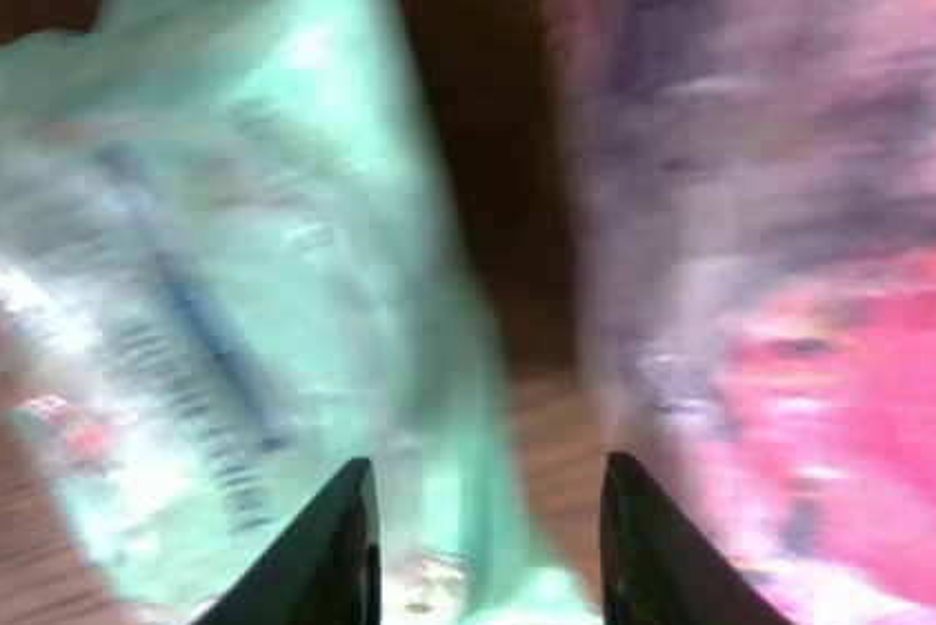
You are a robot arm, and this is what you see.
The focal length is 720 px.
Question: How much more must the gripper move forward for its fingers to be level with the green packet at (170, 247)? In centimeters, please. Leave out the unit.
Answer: 1.4

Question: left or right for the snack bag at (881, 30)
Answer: right

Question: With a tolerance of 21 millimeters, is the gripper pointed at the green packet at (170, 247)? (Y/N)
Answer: N.

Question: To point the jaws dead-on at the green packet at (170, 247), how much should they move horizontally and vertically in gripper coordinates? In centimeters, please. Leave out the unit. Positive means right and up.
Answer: (-4.2, 3.0)

